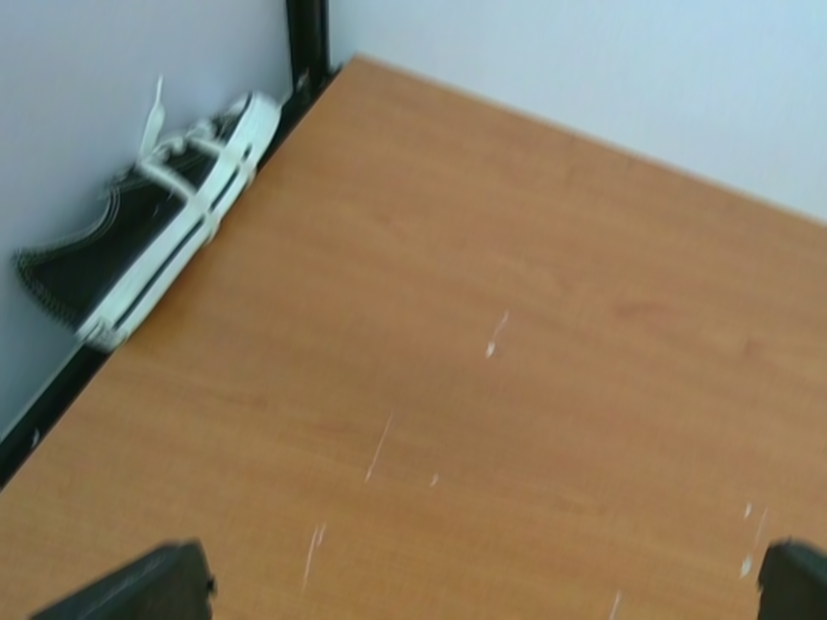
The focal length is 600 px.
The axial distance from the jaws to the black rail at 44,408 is 25.1 cm.
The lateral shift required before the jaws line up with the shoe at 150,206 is 22.0 cm to the left.
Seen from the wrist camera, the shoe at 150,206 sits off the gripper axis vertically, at 0.1 cm up.
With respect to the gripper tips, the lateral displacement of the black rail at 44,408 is 27.6 cm to the left.
